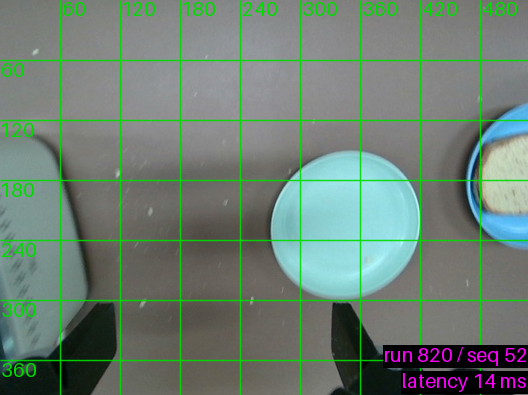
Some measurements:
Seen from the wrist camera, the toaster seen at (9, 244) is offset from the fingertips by 210 millimeters to the left.
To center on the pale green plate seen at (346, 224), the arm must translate right.
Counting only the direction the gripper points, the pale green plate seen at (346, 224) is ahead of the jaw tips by 329 millimeters.
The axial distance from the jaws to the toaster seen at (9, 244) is 169 millimeters.
